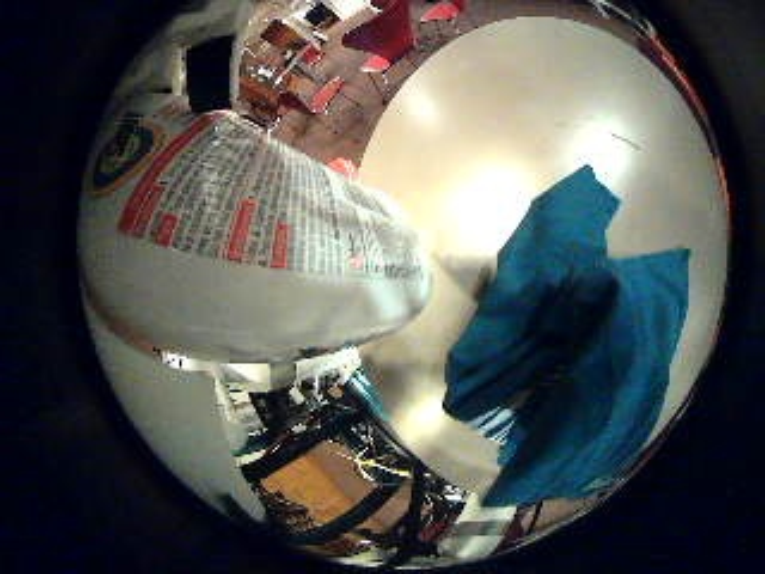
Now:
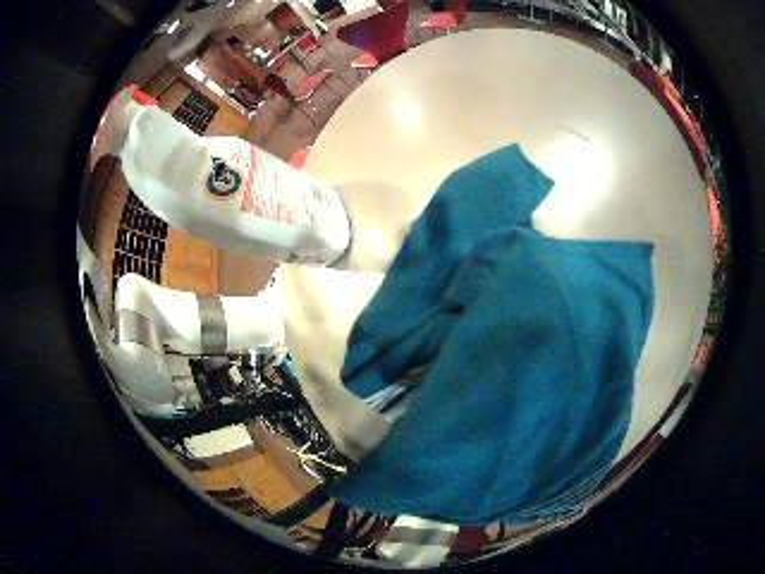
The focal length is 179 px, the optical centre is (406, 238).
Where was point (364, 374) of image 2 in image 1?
[469, 403]
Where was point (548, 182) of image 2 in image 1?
[613, 201]
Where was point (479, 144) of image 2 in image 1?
[546, 159]
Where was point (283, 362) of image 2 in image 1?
[348, 380]
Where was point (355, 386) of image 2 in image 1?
[459, 413]
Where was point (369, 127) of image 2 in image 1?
[421, 144]
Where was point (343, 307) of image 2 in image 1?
[427, 337]
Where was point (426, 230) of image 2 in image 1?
[517, 263]
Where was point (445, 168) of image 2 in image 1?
[518, 188]
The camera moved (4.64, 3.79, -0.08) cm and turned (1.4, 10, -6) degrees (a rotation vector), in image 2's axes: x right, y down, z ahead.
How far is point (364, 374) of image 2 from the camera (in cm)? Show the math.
In image 1: (469, 403)
Lens distortion: too large to triangulate
Depth ≈ 10.5 cm
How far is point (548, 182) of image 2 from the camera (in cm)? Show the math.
In image 1: (613, 201)
Lens distortion: too large to triangulate
Depth ≈ 13.5 cm
